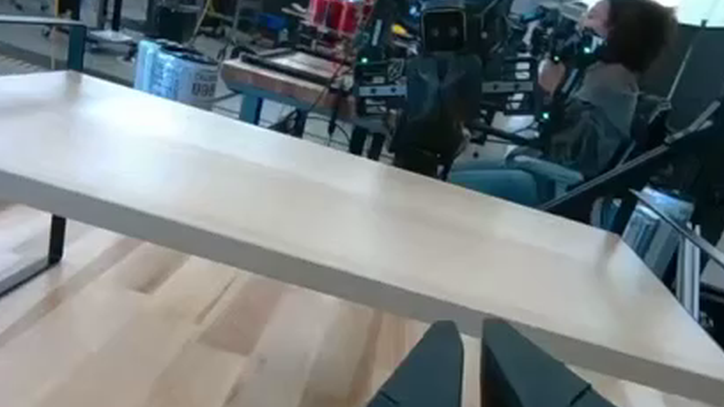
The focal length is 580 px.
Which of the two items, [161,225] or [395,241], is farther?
[395,241]

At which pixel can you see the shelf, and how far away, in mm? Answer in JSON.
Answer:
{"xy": [285, 193], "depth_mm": 295}

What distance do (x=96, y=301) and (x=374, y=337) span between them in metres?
0.211

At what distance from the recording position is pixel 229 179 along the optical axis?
292mm

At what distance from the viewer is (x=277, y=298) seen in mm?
496

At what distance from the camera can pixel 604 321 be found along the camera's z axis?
238mm

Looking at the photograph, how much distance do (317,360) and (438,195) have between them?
0.154m

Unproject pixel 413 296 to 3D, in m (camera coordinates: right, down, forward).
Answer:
(0.021, 0.037, 0.223)

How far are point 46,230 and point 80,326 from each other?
0.492 ft

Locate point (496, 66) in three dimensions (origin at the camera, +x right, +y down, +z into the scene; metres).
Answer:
(0.144, -0.145, 0.613)

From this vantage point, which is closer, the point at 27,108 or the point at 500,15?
the point at 27,108

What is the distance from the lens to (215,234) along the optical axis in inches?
8.86

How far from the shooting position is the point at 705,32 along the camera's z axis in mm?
3970

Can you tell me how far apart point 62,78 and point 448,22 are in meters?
0.351

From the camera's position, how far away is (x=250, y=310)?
1.525 feet

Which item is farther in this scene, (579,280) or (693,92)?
(693,92)

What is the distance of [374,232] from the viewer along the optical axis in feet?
0.900

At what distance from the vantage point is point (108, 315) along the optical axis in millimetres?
416
